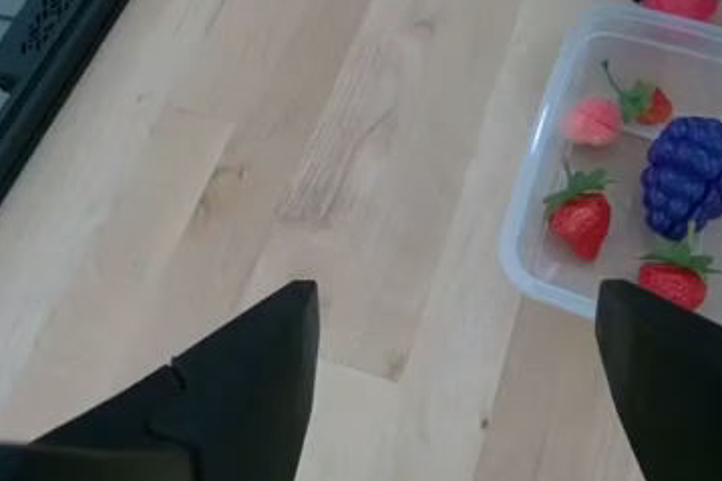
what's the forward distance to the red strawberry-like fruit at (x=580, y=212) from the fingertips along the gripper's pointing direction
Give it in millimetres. 210
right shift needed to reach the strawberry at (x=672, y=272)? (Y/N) Y
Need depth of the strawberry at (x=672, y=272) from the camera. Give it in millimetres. 310
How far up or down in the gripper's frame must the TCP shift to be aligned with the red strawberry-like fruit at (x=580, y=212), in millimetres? down: 61
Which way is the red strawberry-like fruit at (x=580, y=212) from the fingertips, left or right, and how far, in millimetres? right: 78
